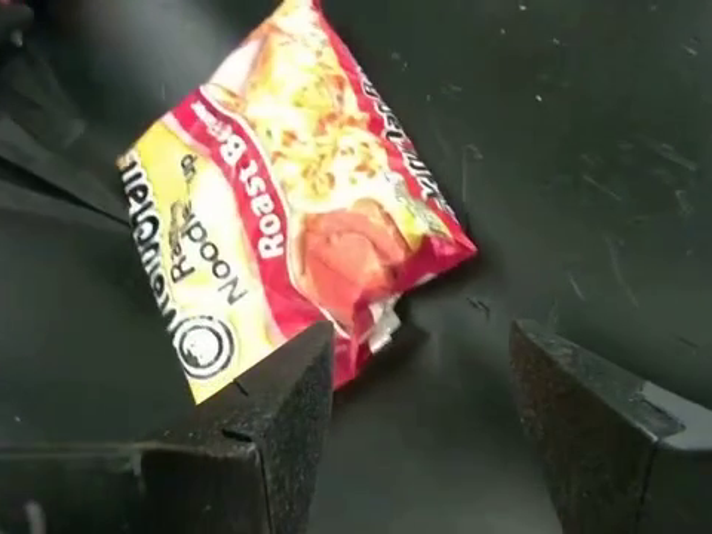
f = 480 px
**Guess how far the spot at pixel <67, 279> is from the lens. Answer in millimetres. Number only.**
249

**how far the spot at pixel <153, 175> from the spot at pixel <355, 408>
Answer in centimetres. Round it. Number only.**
12

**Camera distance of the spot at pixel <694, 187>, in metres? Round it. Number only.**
0.14

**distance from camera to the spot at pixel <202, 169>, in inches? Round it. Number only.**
7

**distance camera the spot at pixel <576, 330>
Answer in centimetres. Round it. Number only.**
15

